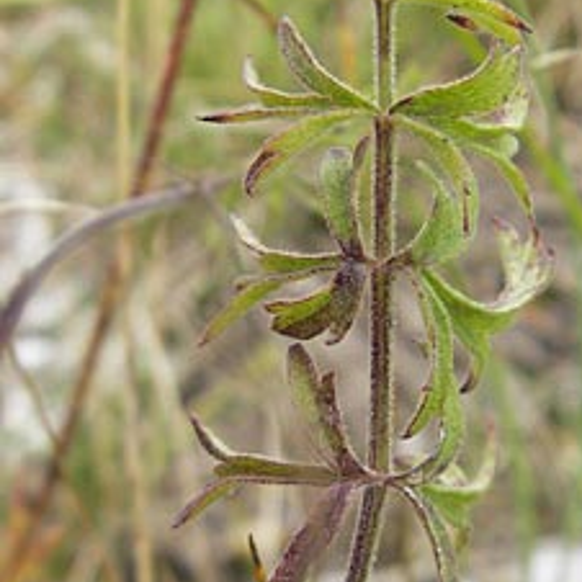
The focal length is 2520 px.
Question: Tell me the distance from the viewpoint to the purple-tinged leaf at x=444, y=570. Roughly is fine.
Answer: about 16 cm

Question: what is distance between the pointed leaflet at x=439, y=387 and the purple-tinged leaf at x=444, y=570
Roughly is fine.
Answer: about 1 cm

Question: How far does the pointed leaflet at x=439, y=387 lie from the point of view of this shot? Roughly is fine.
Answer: about 16 cm

